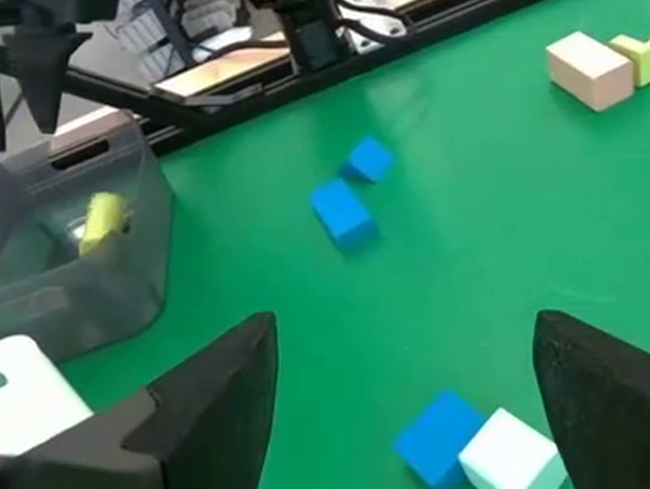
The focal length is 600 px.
The camera is separated from the blue block at pixel <445, 438> by 266 millimeters.
The dark tray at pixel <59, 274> sits 316 millimeters from the gripper's fingertips.
Aiming the tool tip at the blue block at pixel <445, 438> without moving forward requires 34 millimeters right and 123 millimeters down.
The in-plane displacement between the gripper axis and the mint block at pixel <513, 464> amounts to 56 millimeters right and 115 millimeters down.
